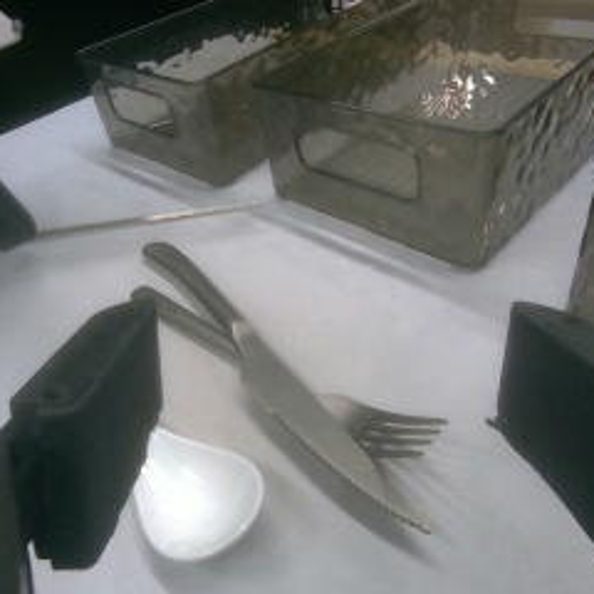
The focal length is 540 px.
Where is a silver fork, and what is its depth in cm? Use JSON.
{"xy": [392, 436], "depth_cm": 21.3}
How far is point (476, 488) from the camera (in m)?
0.193
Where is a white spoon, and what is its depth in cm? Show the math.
Position in the image: (199, 483)
Edges: (175, 557), (215, 445)
Apparent size = sqrt((215 - 175)^2 + (557 - 445)^2) = 119 px
Real size: about 4.2 cm
Depth = focal length * real size / apparent size = 540 * 4.2 / 119 = 19.1 cm
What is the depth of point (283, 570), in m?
0.181
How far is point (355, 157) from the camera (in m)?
0.287
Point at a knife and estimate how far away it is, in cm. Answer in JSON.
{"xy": [273, 382], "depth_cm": 23.1}
